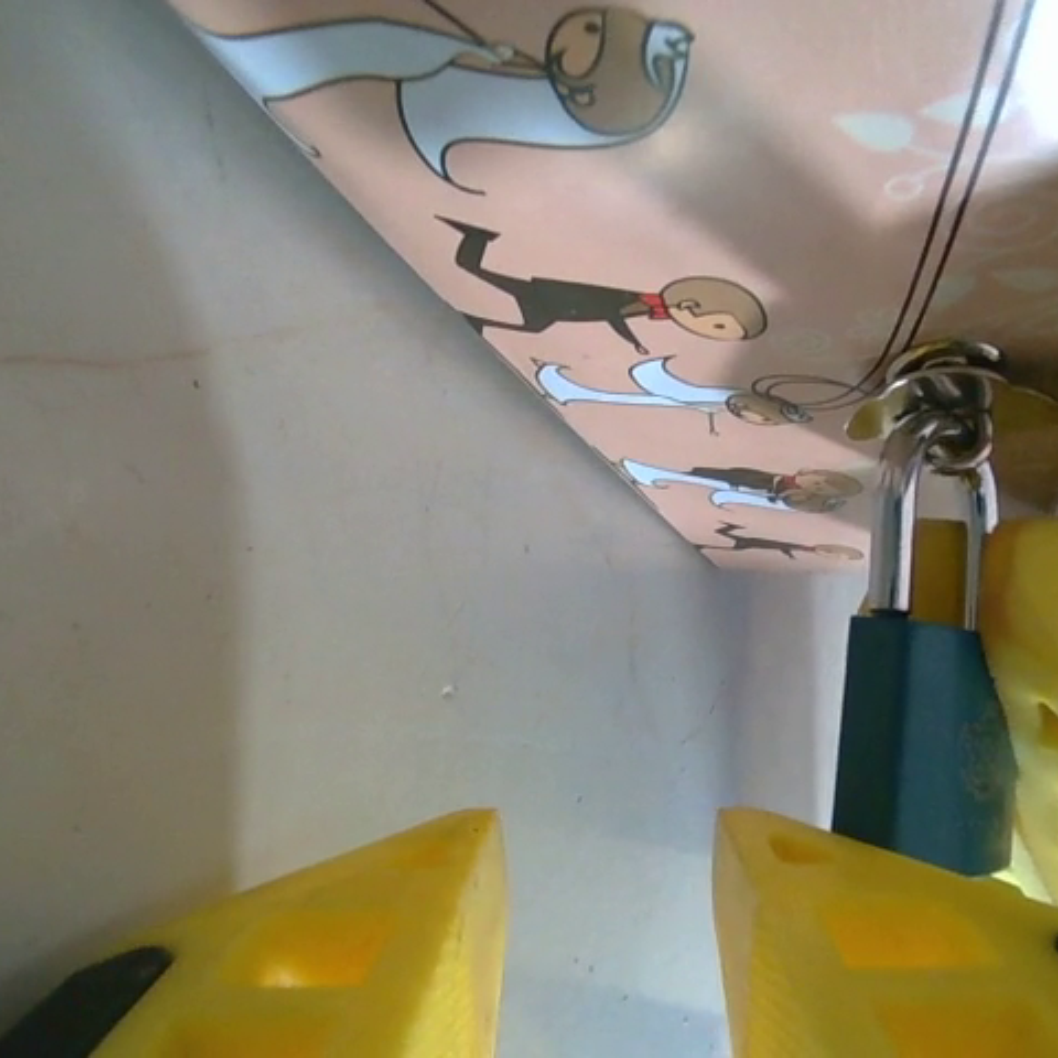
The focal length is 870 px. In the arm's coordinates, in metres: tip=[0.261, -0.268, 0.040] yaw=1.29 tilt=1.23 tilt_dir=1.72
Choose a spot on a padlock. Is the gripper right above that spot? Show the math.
Padlock: pixel (911, 739)
Where the gripper would land: (414, 820)
Gap right in the image ≈ -0.003 m
Gap up in the image ≈ 0.016 m
Image right, in the arm's axes = (cos(yaw), sin(yaw)) = (cos(1.29), sin(1.29)) = (0.277, 0.961)
Image up, in the arm's axes = (-sin(yaw), cos(yaw)) = (-0.961, 0.277)
Move = gap right · image right + gap up · image up = -0.003 · (0.277, 0.961) + 0.016 · (-0.961, 0.277) = (-0.016, 0.002) m
Target = tip + move = (0.261, -0.268) + (-0.016, 0.002) = (0.245, -0.266) m
Length of the move = √((-0.016)² + 0.002²) = 0.016 m
Lined up (within 0.02 m)? 0.016 < 0.02, so yes
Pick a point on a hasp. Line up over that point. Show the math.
Hasp: pixel (948, 408)
Where the gripper would land: (414, 820)
Gap right in the image ≈ 0.012 m
Gap up in the image ≈ 0.047 m
Image right, in the arm's axes = (cos(yaw), sin(yaw)) = (cos(1.29), sin(1.29)) = (0.277, 0.961)
Image up, in the arm's axes = (-sin(yaw), cos(yaw)) = (-0.961, 0.277)
Move = gap right · image right + gap up · image up = 0.012 · (0.277, 0.961) + 0.047 · (-0.961, 0.277) = (-0.042, 0.025) m
Target = tip + move = (0.261, -0.268) + (-0.042, 0.025) = (0.219, -0.243) m
Length of the move = √((-0.042)² + 0.025²) = 0.049 m
Lined up already (within 0.02 m)? 0.049 ≥ 0.02, so no
